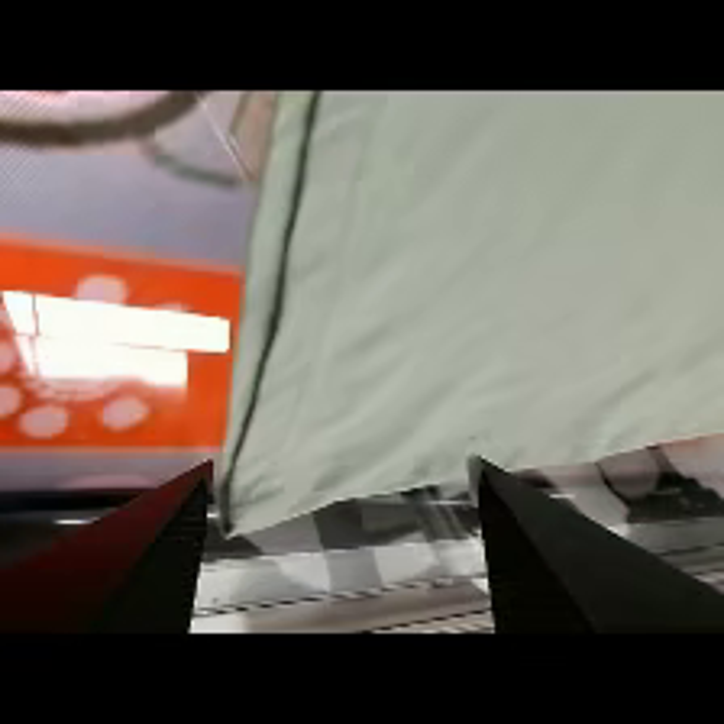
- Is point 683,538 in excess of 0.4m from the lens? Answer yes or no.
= yes
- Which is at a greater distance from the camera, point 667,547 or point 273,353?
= point 667,547
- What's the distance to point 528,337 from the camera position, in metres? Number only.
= 0.305
